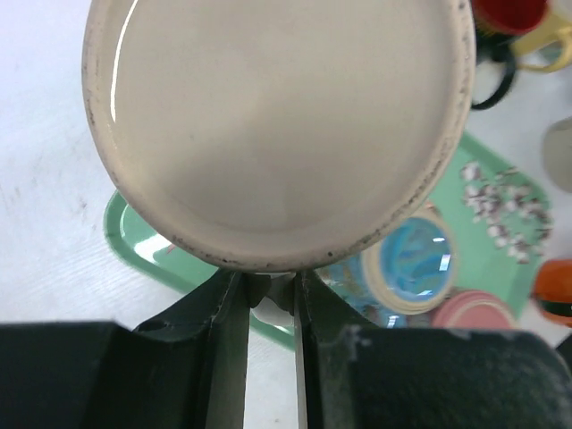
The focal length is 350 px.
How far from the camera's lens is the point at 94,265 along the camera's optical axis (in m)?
0.314

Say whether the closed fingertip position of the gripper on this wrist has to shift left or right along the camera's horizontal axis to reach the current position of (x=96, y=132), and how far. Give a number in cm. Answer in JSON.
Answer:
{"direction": "left", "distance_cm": 5.0}

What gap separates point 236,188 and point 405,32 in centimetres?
6.2

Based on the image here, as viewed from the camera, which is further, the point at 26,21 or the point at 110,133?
the point at 26,21

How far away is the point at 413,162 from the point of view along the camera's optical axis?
0.094 m

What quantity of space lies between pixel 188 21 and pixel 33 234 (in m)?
0.289

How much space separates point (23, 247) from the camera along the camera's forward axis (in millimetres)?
301

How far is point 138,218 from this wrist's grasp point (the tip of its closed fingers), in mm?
219

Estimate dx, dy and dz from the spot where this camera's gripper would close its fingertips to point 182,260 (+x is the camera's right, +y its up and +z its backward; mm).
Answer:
(-90, -22, -181)

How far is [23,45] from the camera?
0.313 metres

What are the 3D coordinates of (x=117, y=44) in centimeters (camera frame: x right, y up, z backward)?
(-4.8, 5.0, -10.0)

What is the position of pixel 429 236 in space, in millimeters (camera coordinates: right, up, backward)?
(110, -14, -266)

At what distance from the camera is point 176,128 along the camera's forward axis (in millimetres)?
102

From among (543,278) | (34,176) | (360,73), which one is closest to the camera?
(360,73)

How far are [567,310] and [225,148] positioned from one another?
17.76 inches

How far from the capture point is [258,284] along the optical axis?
0.104 metres

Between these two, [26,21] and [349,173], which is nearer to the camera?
[349,173]

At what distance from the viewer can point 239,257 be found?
0.099 metres

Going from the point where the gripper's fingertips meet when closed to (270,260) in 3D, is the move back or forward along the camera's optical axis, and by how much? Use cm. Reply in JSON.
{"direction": "back", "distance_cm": 5.1}

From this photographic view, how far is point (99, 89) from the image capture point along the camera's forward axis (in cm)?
10.1

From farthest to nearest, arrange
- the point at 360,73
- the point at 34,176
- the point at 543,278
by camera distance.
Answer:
the point at 543,278 → the point at 34,176 → the point at 360,73

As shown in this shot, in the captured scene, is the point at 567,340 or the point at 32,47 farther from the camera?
the point at 567,340

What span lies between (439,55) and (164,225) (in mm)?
88

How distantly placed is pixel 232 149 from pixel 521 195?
46.0 centimetres

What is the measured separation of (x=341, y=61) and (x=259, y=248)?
5.7cm

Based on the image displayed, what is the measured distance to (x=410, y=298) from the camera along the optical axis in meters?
0.257

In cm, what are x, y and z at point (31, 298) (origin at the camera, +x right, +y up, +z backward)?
(-21.7, -6.9, -29.9)
